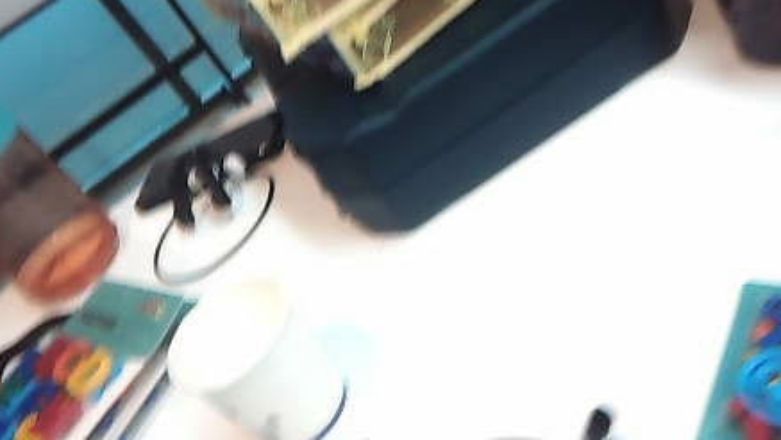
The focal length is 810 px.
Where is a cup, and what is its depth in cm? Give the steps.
Location: (247, 355)
Edge pixels: (189, 313), (344, 406)
Size in the image = sqrt((344 - 189)^2 + (406 - 313)^2) = 181 px
True size ≈ 9.8 cm
Distance from the camera = focal length * true size / size in the image = 810 * 9.8 / 181 = 43.9 cm
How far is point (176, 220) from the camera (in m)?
0.693
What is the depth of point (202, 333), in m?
0.434
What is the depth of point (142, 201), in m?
0.772
